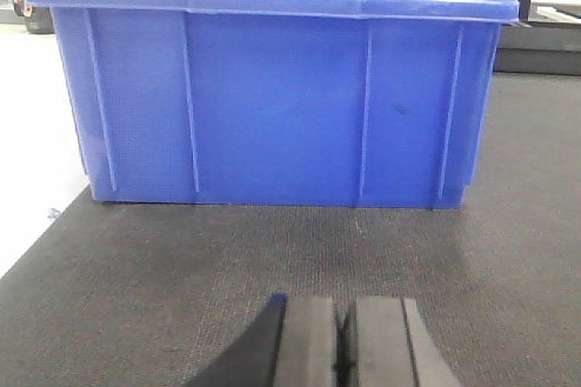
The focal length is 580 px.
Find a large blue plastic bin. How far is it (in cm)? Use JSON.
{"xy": [229, 81], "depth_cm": 43.2}
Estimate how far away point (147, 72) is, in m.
0.43
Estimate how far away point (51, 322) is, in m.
0.33
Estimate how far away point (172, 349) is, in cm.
31.4
